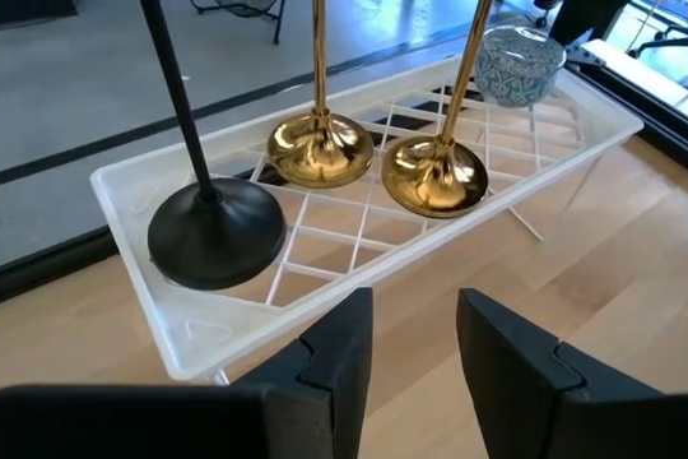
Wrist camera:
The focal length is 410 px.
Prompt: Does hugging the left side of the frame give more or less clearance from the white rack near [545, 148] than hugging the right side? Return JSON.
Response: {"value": "more"}

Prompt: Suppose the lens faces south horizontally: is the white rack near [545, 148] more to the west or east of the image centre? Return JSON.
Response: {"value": "west"}

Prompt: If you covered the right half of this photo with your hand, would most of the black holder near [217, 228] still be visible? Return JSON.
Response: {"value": "yes"}

